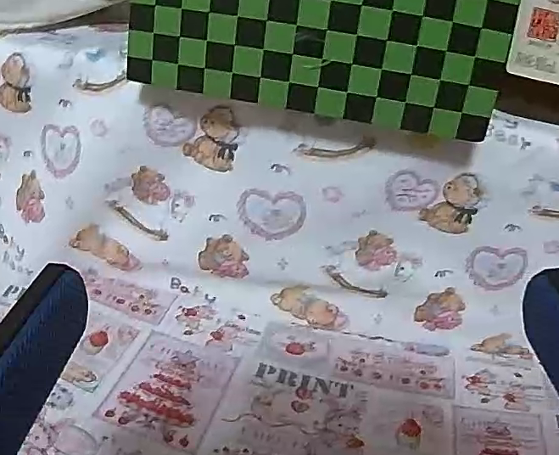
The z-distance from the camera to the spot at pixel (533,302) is 0.104 meters.
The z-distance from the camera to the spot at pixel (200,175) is 0.284 meters.
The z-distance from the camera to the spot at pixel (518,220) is 0.268 meters.
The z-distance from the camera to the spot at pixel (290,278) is 0.308 meters.
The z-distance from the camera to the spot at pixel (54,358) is 0.097 meters.
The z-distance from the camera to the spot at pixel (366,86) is 0.222 meters.
